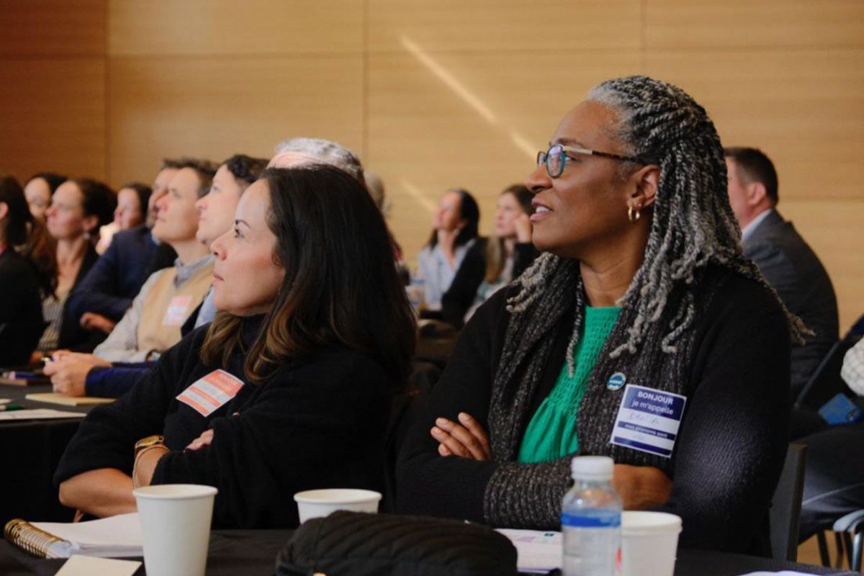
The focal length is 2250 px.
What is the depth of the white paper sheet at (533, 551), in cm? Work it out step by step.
Edges: (498, 531), (561, 534)
Actual size parallel to the image plane ≈ 8.2 cm
Apparent size = √((561 − 498)² + (534 − 531)²) = 63 px
Depth = focal length × actual size ÷ apparent size = 2250 × 8.2 ÷ 63 = 292.9 cm
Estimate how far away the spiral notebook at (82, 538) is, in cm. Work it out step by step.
Edges: (5, 537), (140, 530)
Actual size parallel to the image plane ≈ 18.2 cm
Apparent size = √((140 − 5)² + (537 − 530)²) = 135 px
Depth = focal length × actual size ÷ apparent size = 2250 × 18.2 ÷ 135 = 303.3 cm
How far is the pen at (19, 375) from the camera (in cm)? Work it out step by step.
Edges: (0, 374), (43, 375)
Actual size parallel to the image plane ≈ 14.9 cm
Apparent size = √((43 − 0)² + (375 − 374)²) = 43 px
Depth = focal length × actual size ÷ apparent size = 2250 × 14.9 ÷ 43 = 779.7 cm
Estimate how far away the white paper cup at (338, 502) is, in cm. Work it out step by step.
Edges: (296, 508), (382, 495)
Actual size parallel to the image plane ≈ 9.6 cm
Apparent size = √((382 − 296)² + (508 − 495)²) = 87 px
Depth = focal length × actual size ÷ apparent size = 2250 × 9.6 ÷ 87 = 248.3 cm
